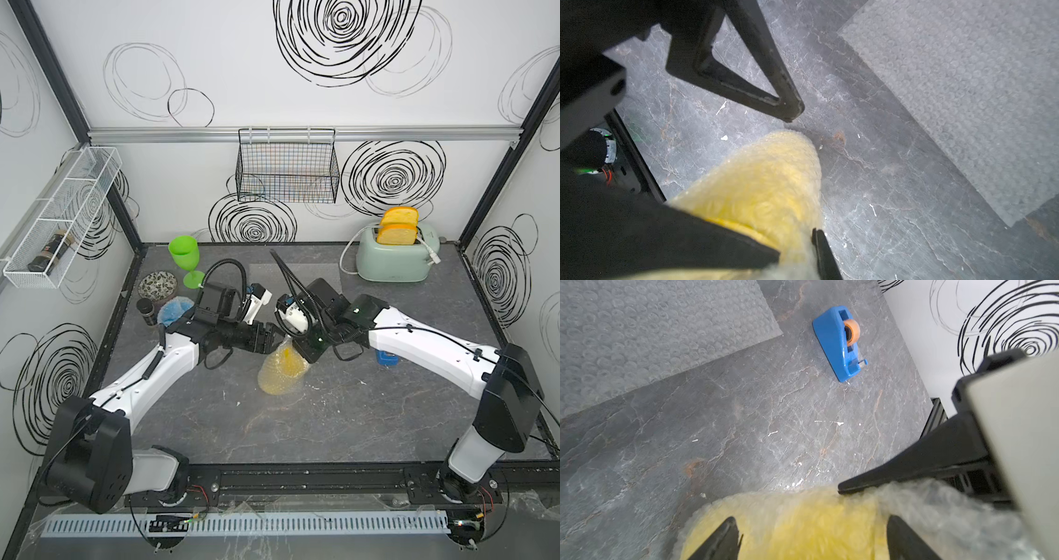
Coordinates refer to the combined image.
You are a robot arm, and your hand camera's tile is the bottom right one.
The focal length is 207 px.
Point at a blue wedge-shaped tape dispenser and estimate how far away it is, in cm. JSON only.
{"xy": [838, 344], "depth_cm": 35.4}
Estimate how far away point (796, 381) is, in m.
0.318
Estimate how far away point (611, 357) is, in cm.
18.6
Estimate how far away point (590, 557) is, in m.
0.154
